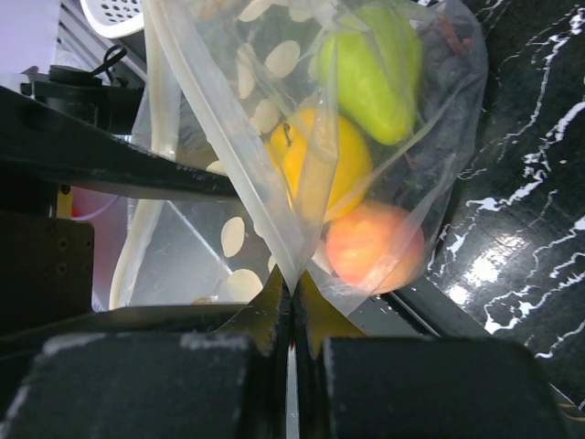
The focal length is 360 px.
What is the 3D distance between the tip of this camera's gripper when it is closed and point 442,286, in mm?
194

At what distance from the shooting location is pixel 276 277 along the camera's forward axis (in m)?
0.122

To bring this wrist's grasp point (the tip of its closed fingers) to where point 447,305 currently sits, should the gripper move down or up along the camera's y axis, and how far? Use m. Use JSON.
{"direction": "down", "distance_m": 0.049}

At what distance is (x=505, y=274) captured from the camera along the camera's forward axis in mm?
265

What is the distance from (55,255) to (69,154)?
0.052 meters

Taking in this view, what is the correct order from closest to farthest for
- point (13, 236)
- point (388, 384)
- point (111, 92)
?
point (388, 384), point (13, 236), point (111, 92)

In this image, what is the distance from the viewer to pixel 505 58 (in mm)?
242

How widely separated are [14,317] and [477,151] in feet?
0.925

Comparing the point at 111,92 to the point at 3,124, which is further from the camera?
the point at 111,92

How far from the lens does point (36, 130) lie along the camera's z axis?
0.094 metres

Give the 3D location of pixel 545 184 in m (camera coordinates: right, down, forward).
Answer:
(0.169, -0.027, 0.241)

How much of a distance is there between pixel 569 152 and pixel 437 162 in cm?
8.0

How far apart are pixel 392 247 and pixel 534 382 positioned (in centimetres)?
23.4

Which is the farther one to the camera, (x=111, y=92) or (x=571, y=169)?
(x=111, y=92)

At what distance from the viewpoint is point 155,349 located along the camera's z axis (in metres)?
0.034

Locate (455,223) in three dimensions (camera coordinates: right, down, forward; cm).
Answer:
(12.5, 0.0, 28.0)

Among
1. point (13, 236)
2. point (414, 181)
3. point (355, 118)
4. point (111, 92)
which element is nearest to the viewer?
point (13, 236)

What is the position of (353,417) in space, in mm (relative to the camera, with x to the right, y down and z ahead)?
(5, 16, 30)

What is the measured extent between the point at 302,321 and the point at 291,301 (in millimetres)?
16

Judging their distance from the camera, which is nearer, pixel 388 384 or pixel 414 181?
pixel 388 384

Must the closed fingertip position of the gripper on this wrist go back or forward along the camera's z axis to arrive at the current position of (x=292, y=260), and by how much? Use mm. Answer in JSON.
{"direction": "back", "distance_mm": 31}

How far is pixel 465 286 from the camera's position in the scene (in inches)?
11.17

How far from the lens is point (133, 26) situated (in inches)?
13.51

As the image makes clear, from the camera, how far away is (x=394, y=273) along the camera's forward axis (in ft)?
0.884

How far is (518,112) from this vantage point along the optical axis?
243 millimetres

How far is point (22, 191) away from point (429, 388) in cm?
14.9

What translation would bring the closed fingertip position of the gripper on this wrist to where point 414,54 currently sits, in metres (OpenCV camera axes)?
(0.079, -0.129, 0.081)
